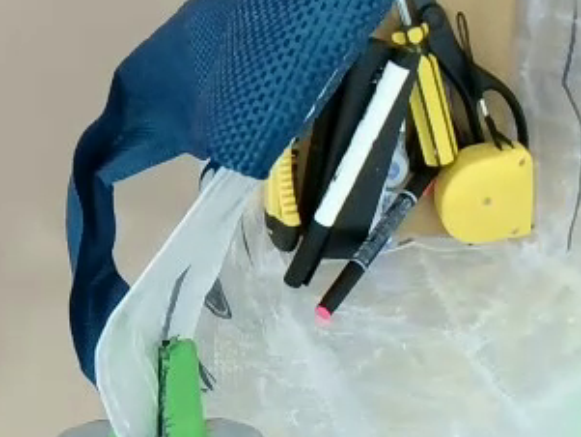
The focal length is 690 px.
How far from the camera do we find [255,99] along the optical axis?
118mm

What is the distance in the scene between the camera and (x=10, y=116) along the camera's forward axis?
28.1 centimetres

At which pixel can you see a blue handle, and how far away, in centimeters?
(307, 37), 11.5 centimeters

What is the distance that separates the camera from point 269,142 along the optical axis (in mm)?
120

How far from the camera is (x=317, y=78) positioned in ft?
0.387

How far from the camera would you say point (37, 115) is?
28.4 cm

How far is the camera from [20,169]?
0.950 feet

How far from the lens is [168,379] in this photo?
13.0 cm

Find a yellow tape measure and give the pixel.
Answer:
[485,188]
